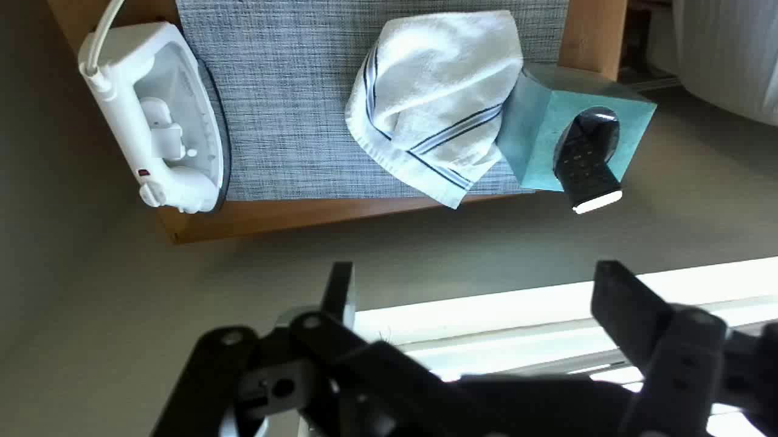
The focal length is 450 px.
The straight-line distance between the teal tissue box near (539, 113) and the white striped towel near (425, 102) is 14.0 cm.
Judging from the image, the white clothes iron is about 23.2 cm long.
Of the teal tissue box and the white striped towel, the teal tissue box is taller.
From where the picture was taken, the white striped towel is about 54.1 cm away.
